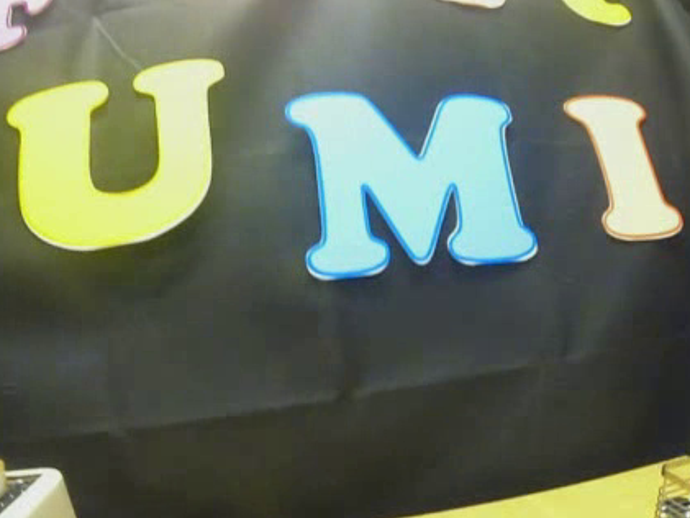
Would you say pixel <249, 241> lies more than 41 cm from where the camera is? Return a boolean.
True

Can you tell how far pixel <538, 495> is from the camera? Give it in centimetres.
Seen from the camera, pixel <538, 495> lies at a depth of 57.9 cm.

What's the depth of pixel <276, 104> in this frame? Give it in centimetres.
The distance from the camera to pixel <276, 104> is 72.1 cm.

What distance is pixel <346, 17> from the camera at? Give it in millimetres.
In camera coordinates, pixel <346, 17> has a depth of 782 mm.

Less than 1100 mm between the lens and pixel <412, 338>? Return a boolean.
True

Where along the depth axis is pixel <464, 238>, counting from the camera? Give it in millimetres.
Seen from the camera, pixel <464, 238> lies at a depth of 726 mm.

